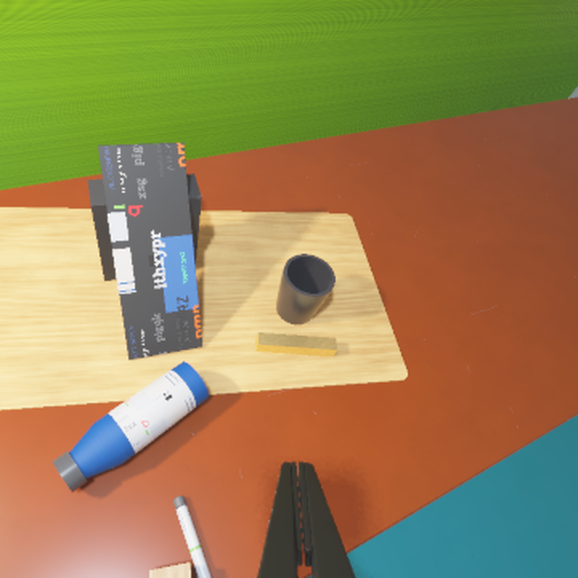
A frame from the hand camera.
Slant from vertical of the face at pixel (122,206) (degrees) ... 41
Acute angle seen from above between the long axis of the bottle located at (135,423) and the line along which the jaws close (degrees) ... 45
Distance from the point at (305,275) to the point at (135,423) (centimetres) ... 24.1
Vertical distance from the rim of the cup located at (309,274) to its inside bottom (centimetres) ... 6.4
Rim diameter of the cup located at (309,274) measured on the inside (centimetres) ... 4.9
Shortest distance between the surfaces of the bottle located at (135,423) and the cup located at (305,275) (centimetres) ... 12.6
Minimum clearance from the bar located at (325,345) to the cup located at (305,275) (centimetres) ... 2.1
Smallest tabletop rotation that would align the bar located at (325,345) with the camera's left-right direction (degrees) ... 3
